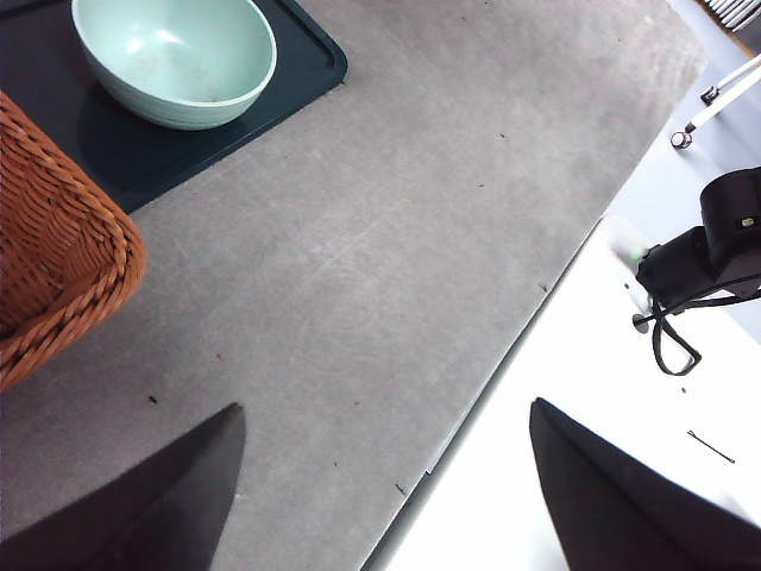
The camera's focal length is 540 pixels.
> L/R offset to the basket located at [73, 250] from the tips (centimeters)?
My estimate is 16.7 cm left.
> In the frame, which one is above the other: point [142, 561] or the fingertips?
The fingertips appear above point [142, 561] in the frame.
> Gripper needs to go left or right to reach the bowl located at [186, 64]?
Should be left.
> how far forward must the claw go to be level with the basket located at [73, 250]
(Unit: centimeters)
I'd say 16.8 cm.
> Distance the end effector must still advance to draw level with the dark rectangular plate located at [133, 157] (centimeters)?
25.4 cm.
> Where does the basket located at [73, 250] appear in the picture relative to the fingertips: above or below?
In the picture, the basket located at [73, 250] is above the fingertips.
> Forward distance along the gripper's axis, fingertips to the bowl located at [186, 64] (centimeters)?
The bowl located at [186, 64]: 32.3 cm.
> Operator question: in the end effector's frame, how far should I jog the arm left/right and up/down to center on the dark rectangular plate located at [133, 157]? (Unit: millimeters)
Shift 167 mm left and 26 mm up.
